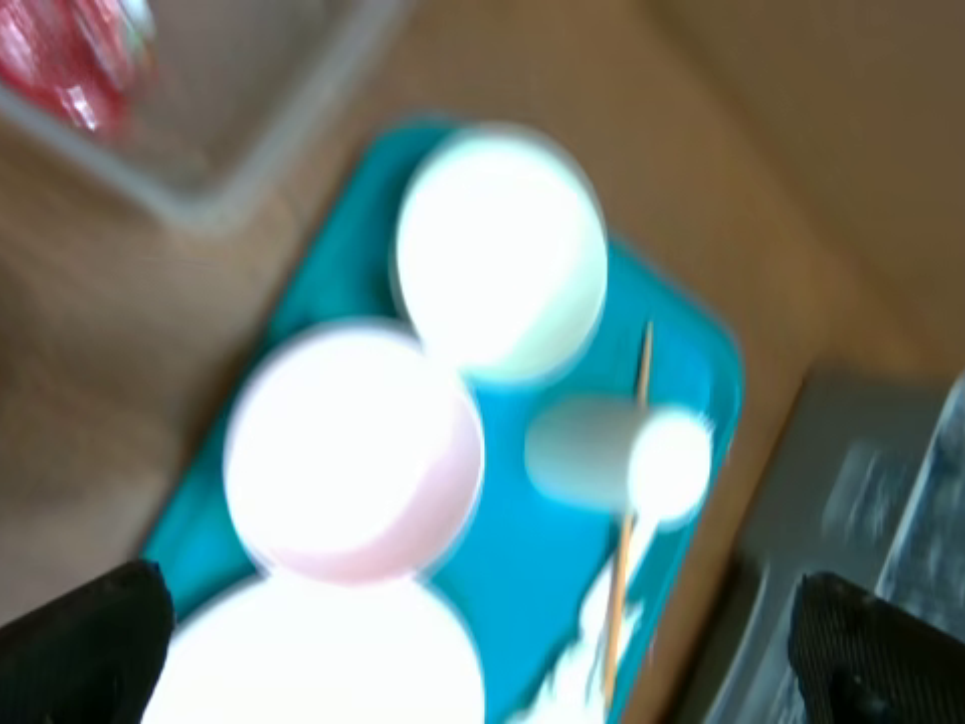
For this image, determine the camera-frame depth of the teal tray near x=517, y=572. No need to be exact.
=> Somewhere near 39 cm.
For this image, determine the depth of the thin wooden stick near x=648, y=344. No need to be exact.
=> Somewhere near 42 cm.
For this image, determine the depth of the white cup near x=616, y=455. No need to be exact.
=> Somewhere near 33 cm.
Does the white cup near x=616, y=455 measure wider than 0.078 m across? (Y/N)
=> N
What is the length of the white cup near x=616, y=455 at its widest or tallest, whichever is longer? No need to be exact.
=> around 10 cm
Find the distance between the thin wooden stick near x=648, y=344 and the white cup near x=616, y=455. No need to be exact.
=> Close to 12 cm.
